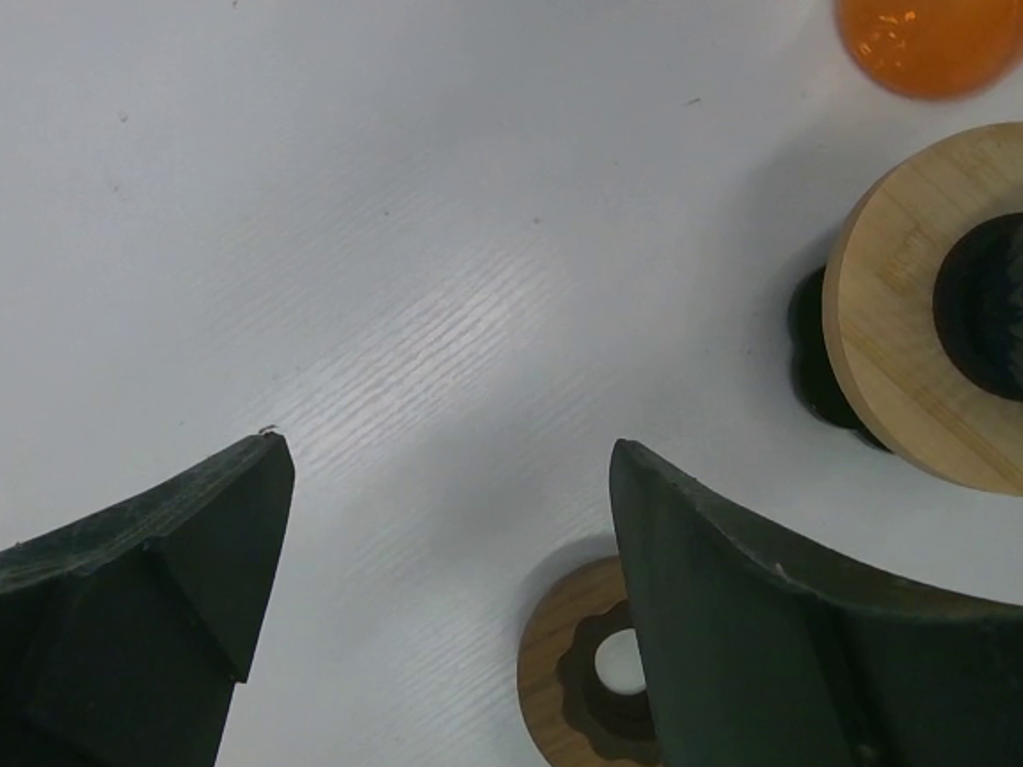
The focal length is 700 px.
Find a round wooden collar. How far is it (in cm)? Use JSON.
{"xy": [963, 434], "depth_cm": 21.6}
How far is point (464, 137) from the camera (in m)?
0.322
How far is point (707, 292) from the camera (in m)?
0.315
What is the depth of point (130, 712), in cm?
8.2
